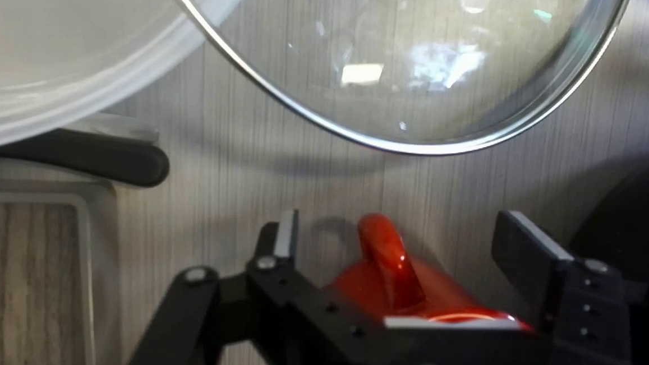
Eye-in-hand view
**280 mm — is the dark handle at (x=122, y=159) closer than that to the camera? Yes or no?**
yes

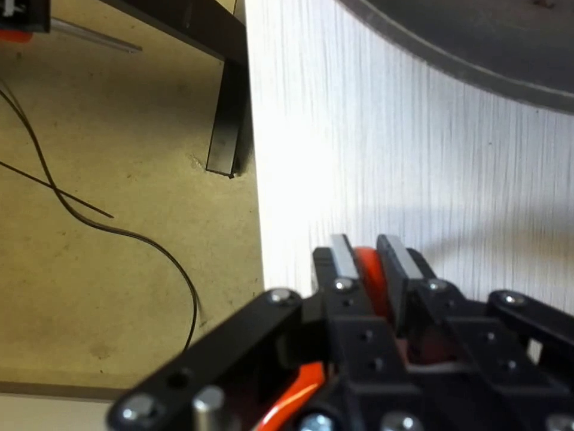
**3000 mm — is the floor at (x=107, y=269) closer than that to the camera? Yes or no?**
yes

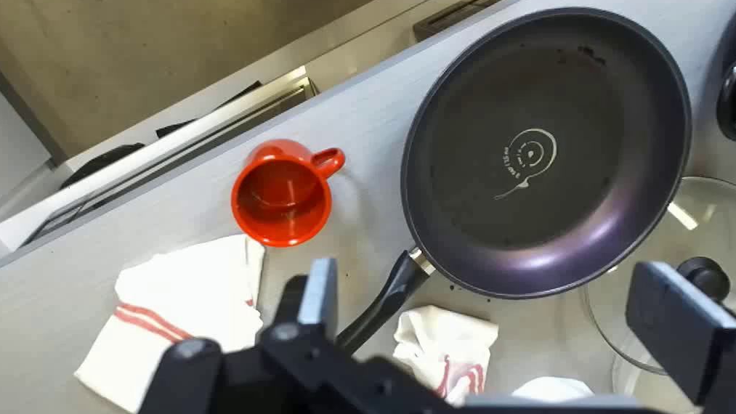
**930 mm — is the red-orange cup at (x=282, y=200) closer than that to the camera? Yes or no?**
yes

